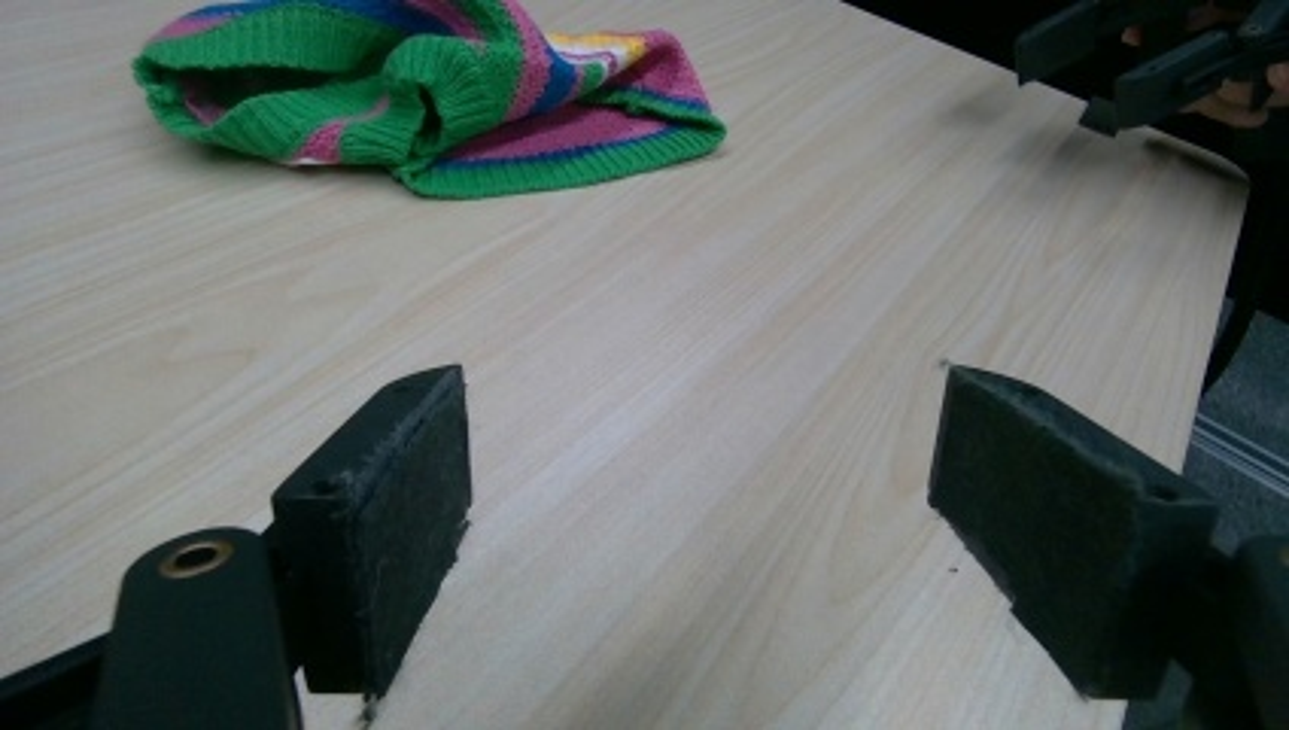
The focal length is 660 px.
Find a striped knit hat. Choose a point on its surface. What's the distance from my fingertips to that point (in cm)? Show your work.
Where the fingertips would meet: at (700, 409), depth: about 11.4 cm
Striped knit hat: at (424, 86), depth: about 23.8 cm
Forward = object depth - fingertip depth = 23.8 - 11.4 = 12.4 cm
Right of the fingertips: about -9.0 cm
Down from the fingertips: about -10.8 cm
Total distance = sqrt(forward^2 + right^2 + down^2) = sqrt(12.4^2 + (-9.0)^2 + (-10.8)^2) = 18.7 cm
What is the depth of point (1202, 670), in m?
0.062
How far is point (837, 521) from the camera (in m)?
0.183
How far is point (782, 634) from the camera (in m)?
0.160
